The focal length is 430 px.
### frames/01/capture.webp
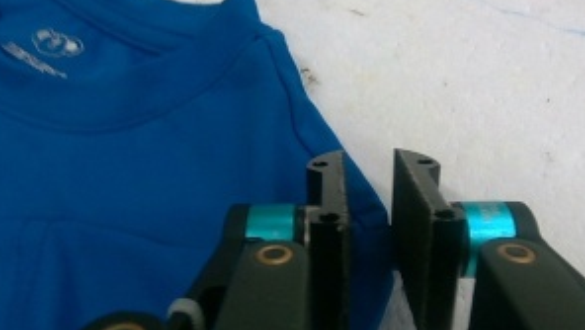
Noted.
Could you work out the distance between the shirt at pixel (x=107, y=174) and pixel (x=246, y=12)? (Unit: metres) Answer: Roughly 0.063 m
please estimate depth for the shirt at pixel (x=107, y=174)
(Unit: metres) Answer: Roughly 0.125 m
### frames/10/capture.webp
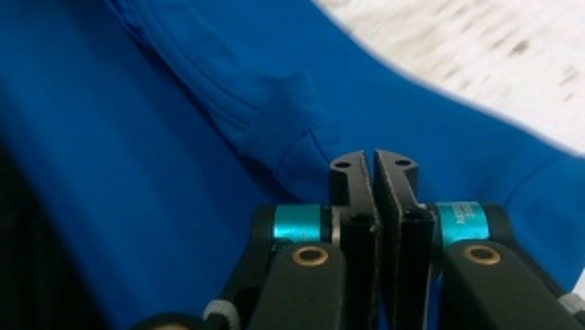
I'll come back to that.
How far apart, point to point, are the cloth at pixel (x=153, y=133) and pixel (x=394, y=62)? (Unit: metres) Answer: Roughly 0.130 m
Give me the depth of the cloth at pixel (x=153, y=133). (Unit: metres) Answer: Roughly 0.190 m
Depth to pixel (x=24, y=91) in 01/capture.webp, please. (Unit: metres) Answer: Roughly 0.144 m
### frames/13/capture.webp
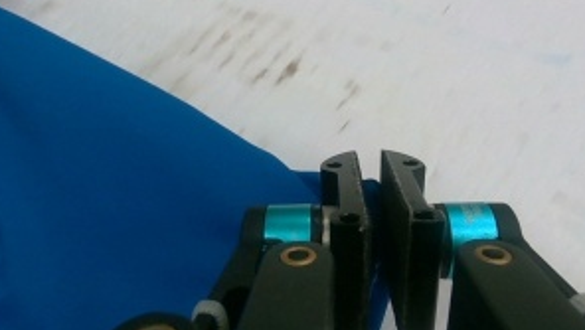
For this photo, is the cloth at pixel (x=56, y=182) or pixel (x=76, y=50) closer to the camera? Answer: The cloth at pixel (x=56, y=182)
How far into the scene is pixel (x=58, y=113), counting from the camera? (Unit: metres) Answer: Roughly 0.181 m
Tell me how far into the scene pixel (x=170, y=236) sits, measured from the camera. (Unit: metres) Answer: Roughly 0.144 m
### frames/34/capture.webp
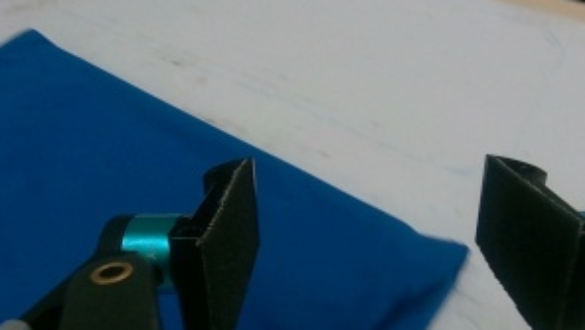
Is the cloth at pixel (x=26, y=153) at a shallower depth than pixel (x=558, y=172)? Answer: No
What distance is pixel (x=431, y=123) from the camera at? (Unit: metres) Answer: Roughly 0.252 m
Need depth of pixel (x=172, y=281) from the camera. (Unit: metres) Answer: Roughly 0.077 m
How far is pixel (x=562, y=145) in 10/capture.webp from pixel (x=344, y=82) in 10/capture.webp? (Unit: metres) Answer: Roughly 0.109 m
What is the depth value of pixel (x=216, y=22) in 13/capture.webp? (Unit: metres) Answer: Roughly 0.236 m
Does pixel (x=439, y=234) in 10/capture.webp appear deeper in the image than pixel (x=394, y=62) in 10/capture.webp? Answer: No
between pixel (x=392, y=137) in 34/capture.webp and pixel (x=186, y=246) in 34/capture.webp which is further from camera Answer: Pixel (x=392, y=137) in 34/capture.webp
